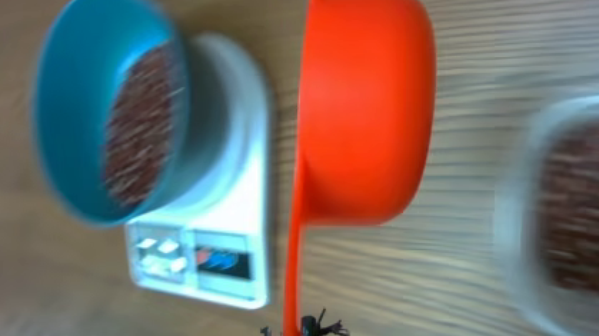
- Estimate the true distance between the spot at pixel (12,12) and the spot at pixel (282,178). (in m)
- 0.446 m
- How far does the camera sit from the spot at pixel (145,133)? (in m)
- 0.372 m
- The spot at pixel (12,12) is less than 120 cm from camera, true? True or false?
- True
